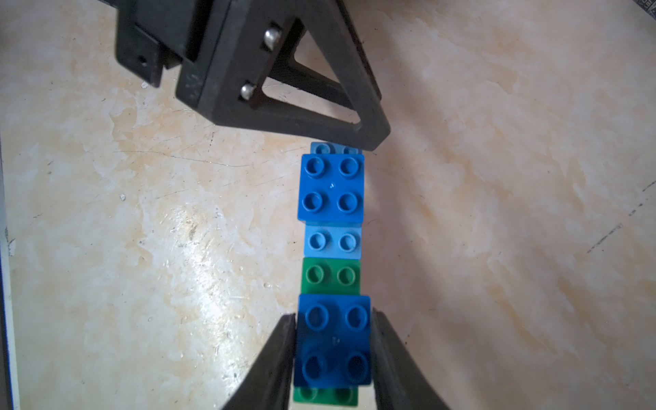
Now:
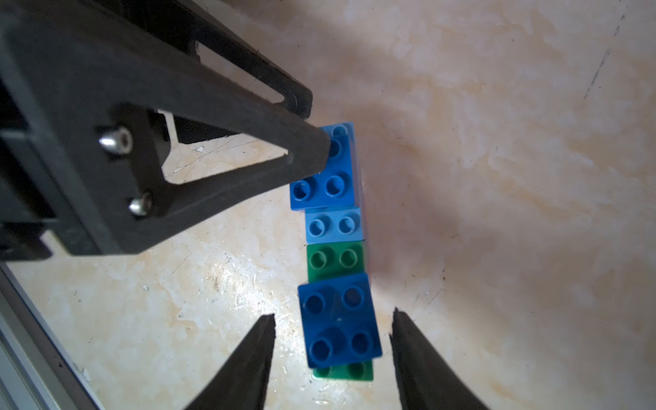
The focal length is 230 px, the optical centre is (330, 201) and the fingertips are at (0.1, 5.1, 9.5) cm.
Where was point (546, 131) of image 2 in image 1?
[546, 262]
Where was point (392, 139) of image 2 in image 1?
[414, 193]
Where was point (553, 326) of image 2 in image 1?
out of view
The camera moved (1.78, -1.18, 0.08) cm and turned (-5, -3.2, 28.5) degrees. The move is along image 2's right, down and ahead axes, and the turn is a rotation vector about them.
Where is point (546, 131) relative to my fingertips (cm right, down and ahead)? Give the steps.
Match in image 1: (546, 262)
Lens distortion: small, but non-square pixels can throw off triangulation
Depth by eye ≈ 18.2 cm
Right of the camera ≈ 17.1 cm
Down from the camera ≈ -5.2 cm
Offset = (right, down, depth) - fingertips = (17.1, -5.2, 18.2) - (0.1, 5.1, 9.5) = (17.0, -10.3, 8.7) cm
Between the fingers? no
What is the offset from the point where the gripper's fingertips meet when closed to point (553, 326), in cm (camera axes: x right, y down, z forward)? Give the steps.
Match in image 1: out of view, so can't triangulate
Depth by eye ≈ 16.4 cm
Right of the camera ≈ 16.0 cm
Down from the camera ≈ 8.4 cm
Offset = (right, down, depth) - fingertips = (16.0, 8.4, 16.4) - (0.1, 5.1, 9.5) = (15.9, 3.3, 6.9) cm
Between the fingers? no
